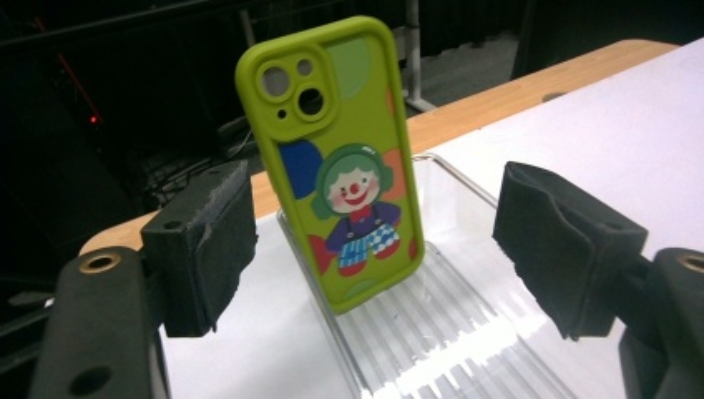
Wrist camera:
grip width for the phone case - 7.4 centimetres.
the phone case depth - 16.0 centimetres.
